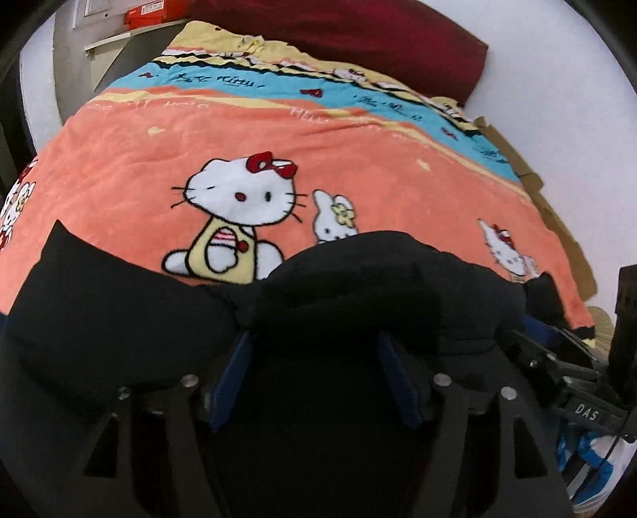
Prompt: Which is nearer to us in this shot, the spot at pixel (185, 79) or the spot at pixel (478, 404)?
1) the spot at pixel (478, 404)
2) the spot at pixel (185, 79)
Response: 1) the spot at pixel (478, 404)

Prompt: ok so the spot at pixel (419, 226) and the spot at pixel (136, 234), which one is further away from the camera in this shot
1) the spot at pixel (136, 234)
2) the spot at pixel (419, 226)
Response: 2) the spot at pixel (419, 226)

Prompt: Which has the larger depth value, the spot at pixel (465, 232) or the spot at pixel (201, 261)?
1) the spot at pixel (201, 261)
2) the spot at pixel (465, 232)
Response: 2) the spot at pixel (465, 232)

Prompt: Find the depth of the spot at pixel (452, 187).
1) 46 cm
2) 134 cm
3) 229 cm
4) 79 cm
Response: 1) 46 cm

